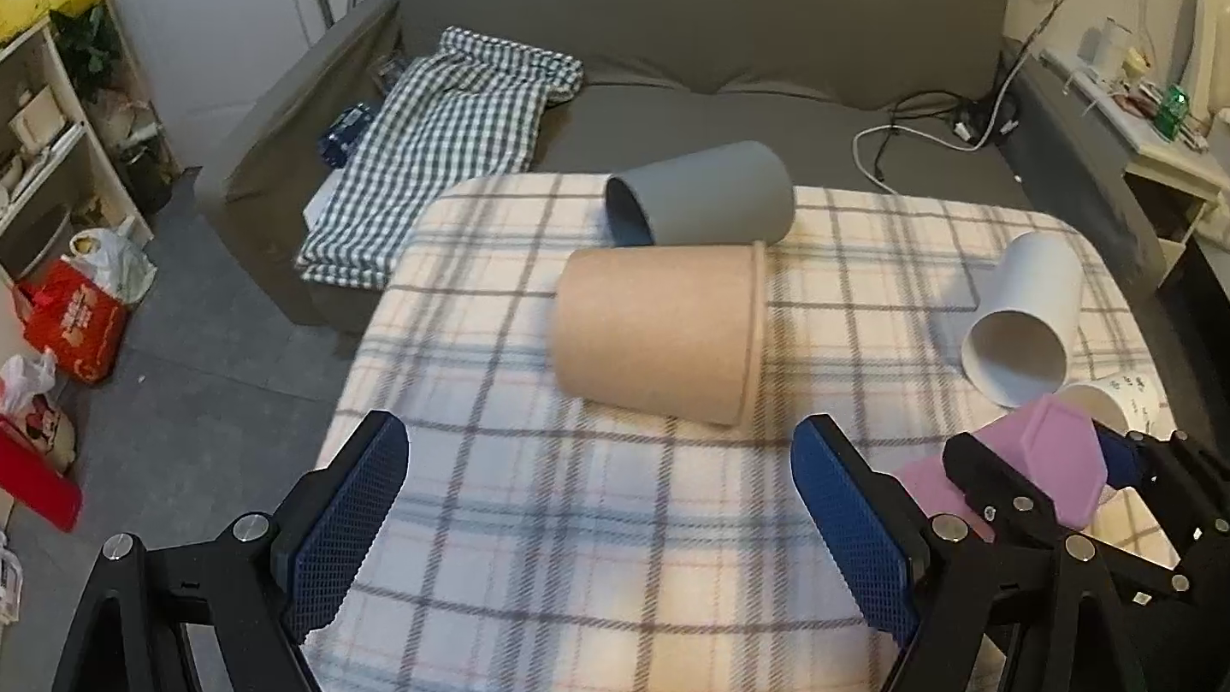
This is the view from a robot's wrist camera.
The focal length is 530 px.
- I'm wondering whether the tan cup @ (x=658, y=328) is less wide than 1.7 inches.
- no
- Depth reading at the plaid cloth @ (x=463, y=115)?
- That's 29.2 inches.
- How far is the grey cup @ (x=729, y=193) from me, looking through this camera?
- Roughly 11.2 inches from the viewpoint.
